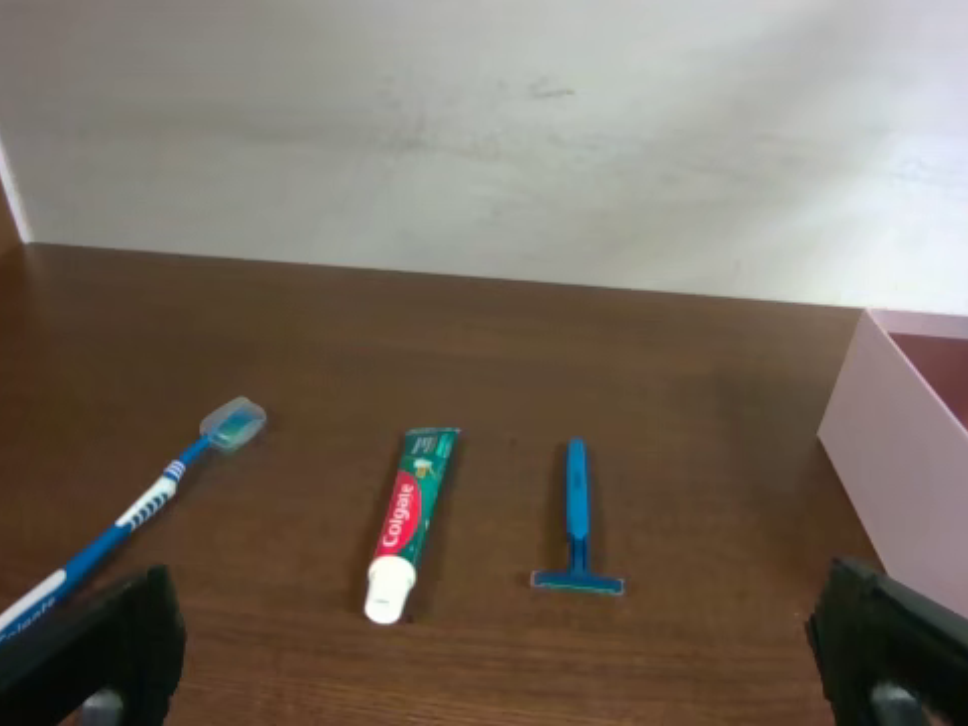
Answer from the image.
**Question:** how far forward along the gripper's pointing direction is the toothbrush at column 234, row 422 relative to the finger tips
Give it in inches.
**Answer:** around 10.4 in

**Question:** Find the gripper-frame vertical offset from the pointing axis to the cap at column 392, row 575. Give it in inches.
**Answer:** down 5.4 in

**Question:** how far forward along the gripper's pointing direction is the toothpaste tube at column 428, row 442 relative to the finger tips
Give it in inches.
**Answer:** around 9.9 in

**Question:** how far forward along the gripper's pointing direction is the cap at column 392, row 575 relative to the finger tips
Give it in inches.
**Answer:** around 5.7 in

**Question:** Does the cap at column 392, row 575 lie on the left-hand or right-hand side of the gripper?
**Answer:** left

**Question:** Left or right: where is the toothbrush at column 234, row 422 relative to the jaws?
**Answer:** left

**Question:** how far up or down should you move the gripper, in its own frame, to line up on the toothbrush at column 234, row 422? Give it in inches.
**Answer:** down 5.2 in

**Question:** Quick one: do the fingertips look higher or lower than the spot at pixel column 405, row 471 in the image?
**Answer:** lower

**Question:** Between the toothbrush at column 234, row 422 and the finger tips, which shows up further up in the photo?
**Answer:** the toothbrush at column 234, row 422

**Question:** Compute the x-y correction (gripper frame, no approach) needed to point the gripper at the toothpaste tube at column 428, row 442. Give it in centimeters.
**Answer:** left 4.4 cm and down 13.5 cm

